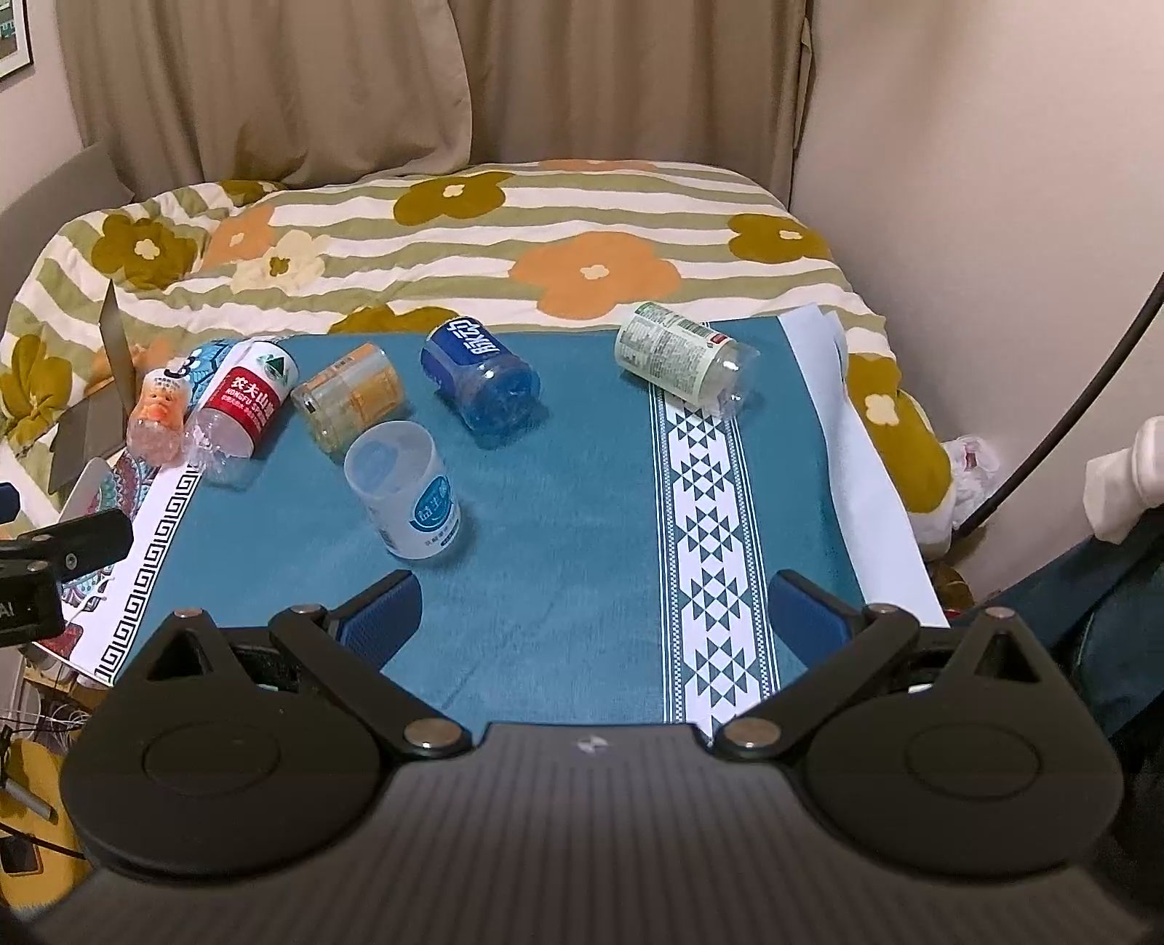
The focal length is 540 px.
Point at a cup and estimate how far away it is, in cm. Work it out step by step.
Pixel: (393, 467)
Endpoints: (376, 426), (428, 557)
Size in the image = √((428 − 376)² + (557 − 426)²) = 141 px
Actual size ≈ 9.0 cm
Depth = focal length × actual size / size in the image = 540 × 9.0 / 141 = 34.5 cm
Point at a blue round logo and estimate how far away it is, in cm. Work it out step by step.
Pixel: (434, 507)
Endpoints: (422, 531), (447, 479)
Size in the image = √((447 − 422)² + (531 − 479)²) = 58 px
Actual size ≈ 3.5 cm
Depth = focal length × actual size / size in the image = 540 × 3.5 / 58 = 32.6 cm
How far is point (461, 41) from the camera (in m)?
1.022
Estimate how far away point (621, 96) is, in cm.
121.9
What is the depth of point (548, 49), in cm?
110.7
